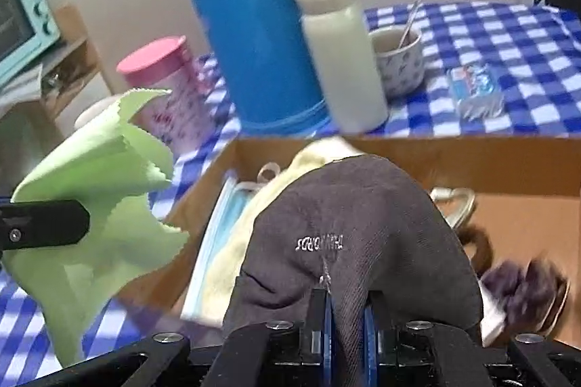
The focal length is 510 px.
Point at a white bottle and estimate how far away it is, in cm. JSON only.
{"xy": [333, 26], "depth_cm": 50.5}
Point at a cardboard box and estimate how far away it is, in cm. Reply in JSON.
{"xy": [533, 185], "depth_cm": 41.7}
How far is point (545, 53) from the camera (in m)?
0.630
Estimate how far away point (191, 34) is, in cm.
134.2
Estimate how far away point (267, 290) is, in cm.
15.4
